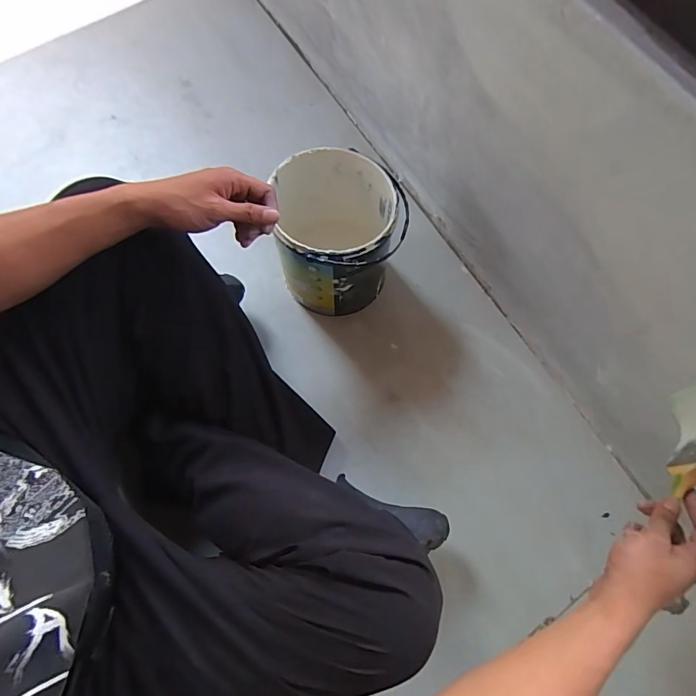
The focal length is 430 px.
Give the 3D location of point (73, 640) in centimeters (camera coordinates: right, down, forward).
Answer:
(-19.6, 21.1, 32.3)

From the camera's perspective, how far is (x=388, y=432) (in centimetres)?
66.1

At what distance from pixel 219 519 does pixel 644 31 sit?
0.628m

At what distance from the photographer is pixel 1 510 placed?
1.295 feet

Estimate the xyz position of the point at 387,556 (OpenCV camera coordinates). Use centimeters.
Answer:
(3.9, 20.0, 40.5)

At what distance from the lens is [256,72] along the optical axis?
93.1cm

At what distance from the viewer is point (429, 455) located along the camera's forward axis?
63.4 cm

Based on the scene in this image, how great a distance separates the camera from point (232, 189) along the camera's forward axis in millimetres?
485

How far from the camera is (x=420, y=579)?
0.390 metres

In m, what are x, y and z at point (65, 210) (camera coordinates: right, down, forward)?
(-0.274, -0.134, 0.443)

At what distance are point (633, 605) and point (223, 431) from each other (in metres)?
0.471

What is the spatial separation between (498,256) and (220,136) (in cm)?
59.4

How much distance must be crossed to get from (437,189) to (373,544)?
0.575 meters

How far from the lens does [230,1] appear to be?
983 mm

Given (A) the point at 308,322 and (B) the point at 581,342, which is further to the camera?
(A) the point at 308,322

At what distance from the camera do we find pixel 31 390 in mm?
508

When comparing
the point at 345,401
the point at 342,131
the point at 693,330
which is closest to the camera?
the point at 693,330

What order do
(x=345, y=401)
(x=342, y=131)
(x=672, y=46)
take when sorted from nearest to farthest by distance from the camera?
(x=672, y=46)
(x=345, y=401)
(x=342, y=131)

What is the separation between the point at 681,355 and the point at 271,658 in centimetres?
53.4

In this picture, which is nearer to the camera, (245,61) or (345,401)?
(345,401)

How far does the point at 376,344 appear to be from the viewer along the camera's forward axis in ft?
2.346

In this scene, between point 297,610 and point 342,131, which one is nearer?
point 297,610

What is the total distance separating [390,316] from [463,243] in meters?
0.186
